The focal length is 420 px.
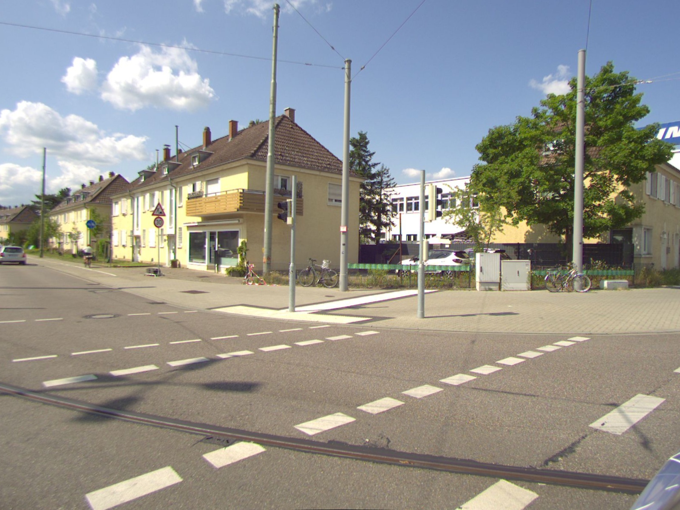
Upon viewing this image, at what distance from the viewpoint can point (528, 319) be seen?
9917mm

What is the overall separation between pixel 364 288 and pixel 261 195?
9.42 m

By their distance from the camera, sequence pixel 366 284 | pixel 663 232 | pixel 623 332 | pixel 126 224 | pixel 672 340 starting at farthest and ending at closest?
pixel 126 224 → pixel 663 232 → pixel 366 284 → pixel 623 332 → pixel 672 340

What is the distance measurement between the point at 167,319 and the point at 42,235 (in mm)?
62181

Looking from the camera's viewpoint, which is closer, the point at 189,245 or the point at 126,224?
the point at 189,245

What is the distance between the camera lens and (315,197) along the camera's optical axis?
26.8 metres

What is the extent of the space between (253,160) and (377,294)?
1265cm

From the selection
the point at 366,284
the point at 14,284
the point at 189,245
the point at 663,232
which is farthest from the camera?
the point at 189,245

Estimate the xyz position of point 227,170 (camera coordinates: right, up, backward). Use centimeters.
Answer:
(-677, 487, -2529)

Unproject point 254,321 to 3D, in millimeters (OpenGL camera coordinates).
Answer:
(-1922, -1445, -9513)

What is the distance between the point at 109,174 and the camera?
57268 mm

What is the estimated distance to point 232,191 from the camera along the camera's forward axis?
974 inches

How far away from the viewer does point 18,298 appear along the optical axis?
1278cm

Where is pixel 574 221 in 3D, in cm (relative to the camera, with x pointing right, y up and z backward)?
(1016, 140, -1813)

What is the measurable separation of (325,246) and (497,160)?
12.1 meters

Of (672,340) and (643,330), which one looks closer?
(672,340)

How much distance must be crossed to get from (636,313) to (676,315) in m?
0.92

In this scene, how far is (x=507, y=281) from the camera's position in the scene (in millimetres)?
15932

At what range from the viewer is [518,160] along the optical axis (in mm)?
18015

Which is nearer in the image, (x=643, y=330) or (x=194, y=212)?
(x=643, y=330)

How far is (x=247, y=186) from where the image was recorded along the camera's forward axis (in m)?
23.5

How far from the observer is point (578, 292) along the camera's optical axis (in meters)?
15.0

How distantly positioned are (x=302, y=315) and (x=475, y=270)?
10.1 m
